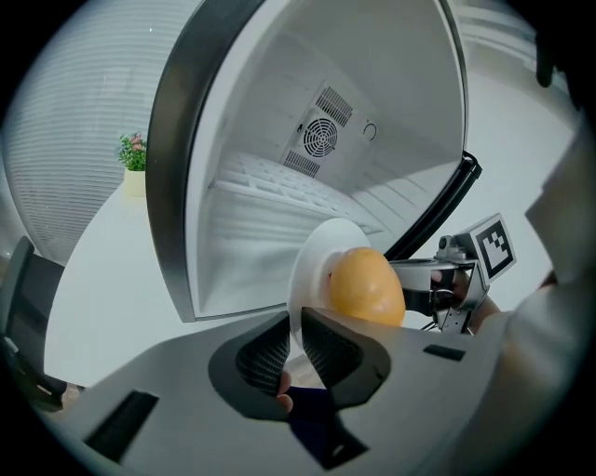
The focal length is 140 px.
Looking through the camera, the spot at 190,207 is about 6 centimetres away.
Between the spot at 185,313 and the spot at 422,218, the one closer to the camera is the spot at 185,313.
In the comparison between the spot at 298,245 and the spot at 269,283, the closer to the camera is the spot at 269,283.
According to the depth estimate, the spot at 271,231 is 37 centimetres from the camera.
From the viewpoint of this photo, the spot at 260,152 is 24 centimetres away.
